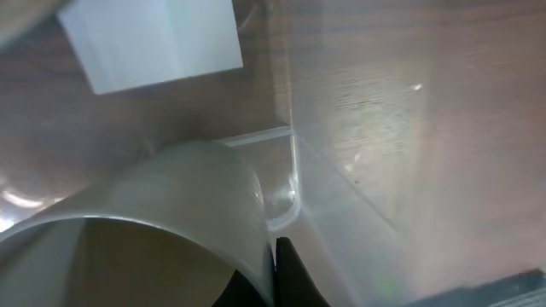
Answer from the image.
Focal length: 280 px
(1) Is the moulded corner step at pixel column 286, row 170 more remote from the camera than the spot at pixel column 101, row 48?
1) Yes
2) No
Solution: 1
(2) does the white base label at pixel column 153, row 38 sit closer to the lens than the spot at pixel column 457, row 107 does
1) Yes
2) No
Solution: 1
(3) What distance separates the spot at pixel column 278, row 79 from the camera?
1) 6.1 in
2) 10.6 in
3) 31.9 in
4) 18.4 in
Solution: 1
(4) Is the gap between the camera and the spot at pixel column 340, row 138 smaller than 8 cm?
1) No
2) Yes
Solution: 1
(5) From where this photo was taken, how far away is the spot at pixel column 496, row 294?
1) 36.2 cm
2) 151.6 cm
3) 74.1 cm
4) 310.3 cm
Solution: 1
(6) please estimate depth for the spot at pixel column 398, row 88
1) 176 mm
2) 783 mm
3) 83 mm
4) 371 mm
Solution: 1
